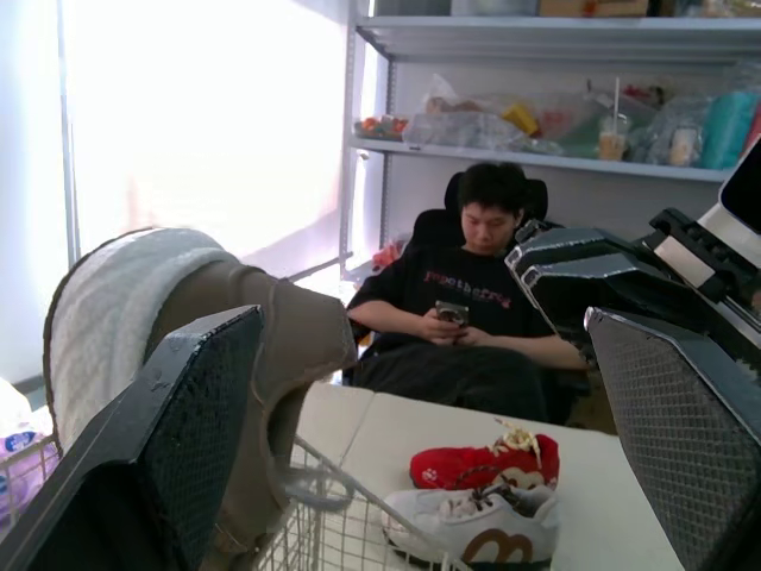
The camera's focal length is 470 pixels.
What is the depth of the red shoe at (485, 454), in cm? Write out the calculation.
Actual span ≈ 15.5 cm
Opposite edges: (416, 455), (557, 453)
Span in the image = √((557 − 416)² + (455 − 453)²) = 141 px
Distance from the camera = focal length × actual span ÷ span in the image = 470 × 15.5 ÷ 141 = 51.7 cm
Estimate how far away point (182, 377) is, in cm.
6.8
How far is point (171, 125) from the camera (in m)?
1.046
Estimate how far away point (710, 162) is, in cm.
126.6
